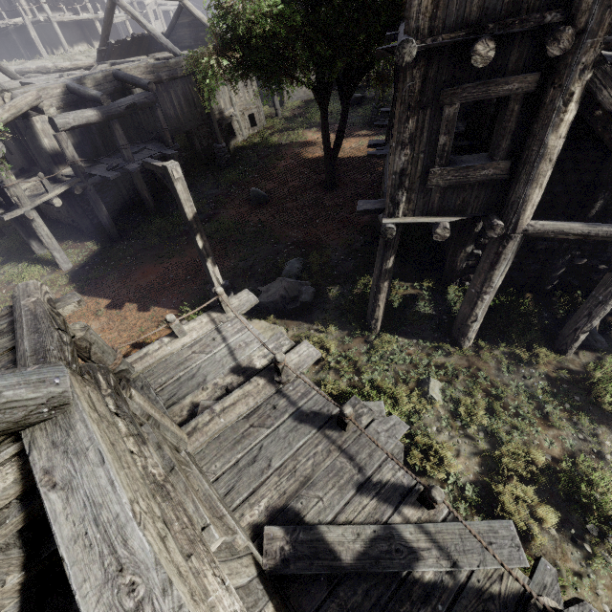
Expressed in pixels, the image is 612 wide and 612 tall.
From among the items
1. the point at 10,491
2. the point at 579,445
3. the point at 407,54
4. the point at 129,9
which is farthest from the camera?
the point at 129,9

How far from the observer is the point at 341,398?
7.41m

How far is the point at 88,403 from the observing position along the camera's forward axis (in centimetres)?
241

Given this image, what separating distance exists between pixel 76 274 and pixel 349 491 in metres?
14.1

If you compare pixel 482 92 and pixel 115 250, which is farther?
pixel 115 250

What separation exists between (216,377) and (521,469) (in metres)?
6.23

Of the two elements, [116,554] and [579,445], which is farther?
[579,445]

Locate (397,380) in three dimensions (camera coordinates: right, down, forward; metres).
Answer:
(2.31, 1.88, 7.75)

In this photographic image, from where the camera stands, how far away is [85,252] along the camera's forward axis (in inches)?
556

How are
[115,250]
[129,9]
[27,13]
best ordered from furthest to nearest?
[27,13] → [129,9] → [115,250]

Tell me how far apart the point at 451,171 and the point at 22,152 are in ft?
61.1

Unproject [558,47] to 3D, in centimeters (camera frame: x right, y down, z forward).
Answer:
(340, -348, 412)

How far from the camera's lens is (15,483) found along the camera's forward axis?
2.48 metres

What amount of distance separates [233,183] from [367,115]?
462 inches

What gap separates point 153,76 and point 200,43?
27.1ft

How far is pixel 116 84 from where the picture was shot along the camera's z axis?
14641 mm

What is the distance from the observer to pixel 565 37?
159 inches

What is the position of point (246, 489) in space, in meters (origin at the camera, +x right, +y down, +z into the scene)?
(-0.90, 2.75, 4.59)

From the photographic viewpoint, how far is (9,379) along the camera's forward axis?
6.77 feet

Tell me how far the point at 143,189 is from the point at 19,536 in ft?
49.5

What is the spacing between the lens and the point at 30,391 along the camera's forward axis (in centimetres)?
208

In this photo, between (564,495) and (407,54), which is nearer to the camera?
(407,54)

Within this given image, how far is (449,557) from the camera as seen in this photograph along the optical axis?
3.88 meters
